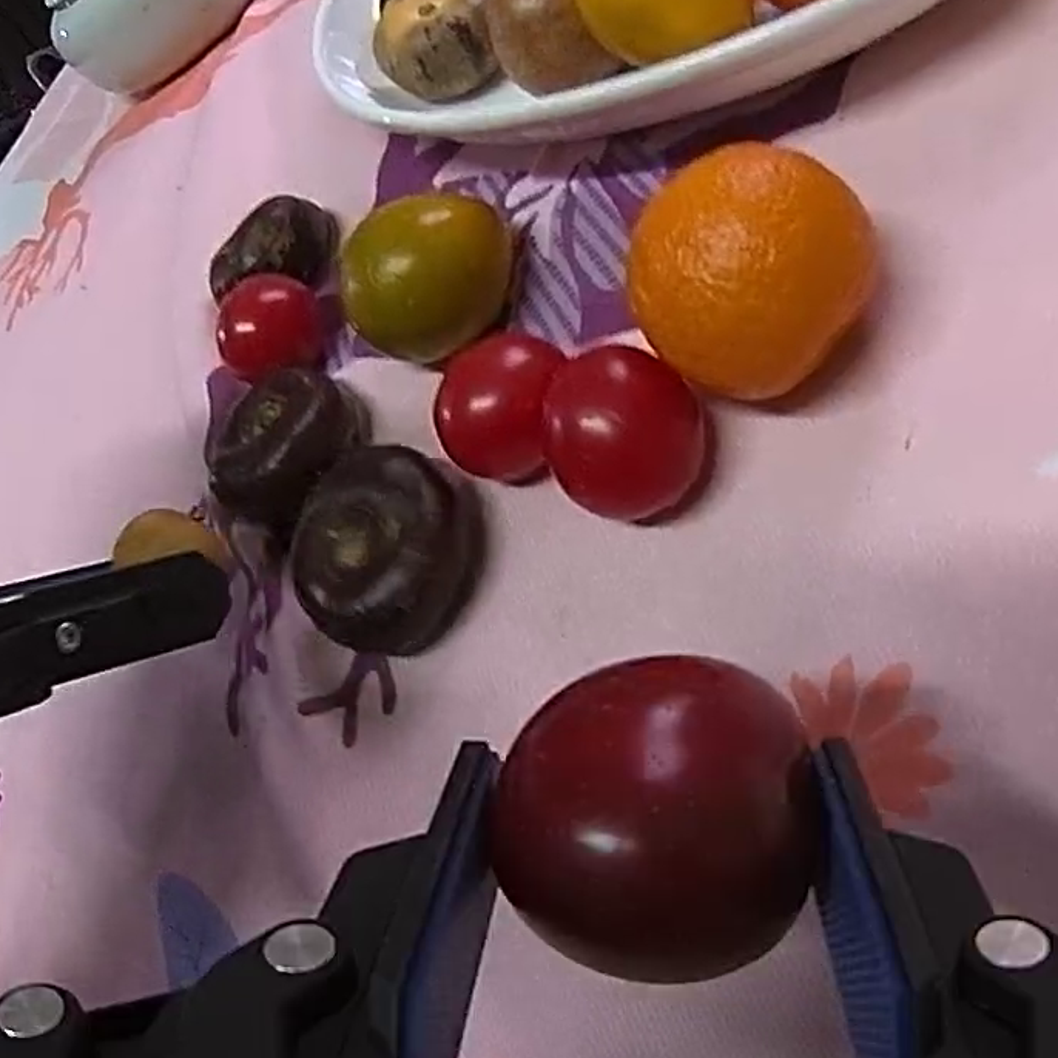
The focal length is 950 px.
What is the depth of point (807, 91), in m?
0.210
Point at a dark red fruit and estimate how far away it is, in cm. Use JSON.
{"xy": [659, 798], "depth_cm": 10.0}
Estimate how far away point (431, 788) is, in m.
0.182
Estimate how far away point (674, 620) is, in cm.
17.5
